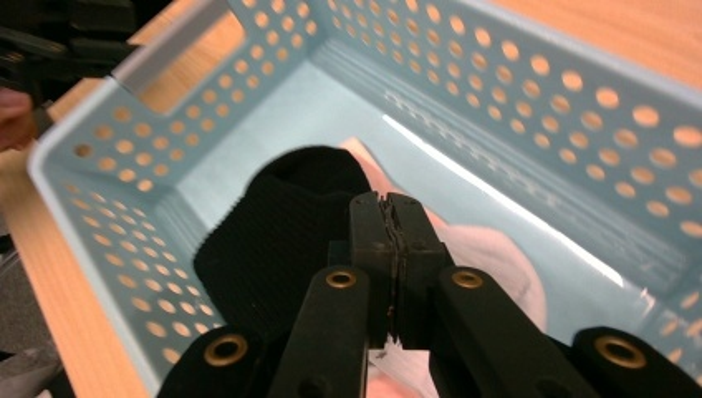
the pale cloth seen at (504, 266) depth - 7 in.
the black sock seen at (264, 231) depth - 8 in.
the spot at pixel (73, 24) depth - 10 in.
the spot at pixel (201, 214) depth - 10 in.
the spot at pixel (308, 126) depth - 10 in.
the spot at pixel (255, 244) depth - 8 in.
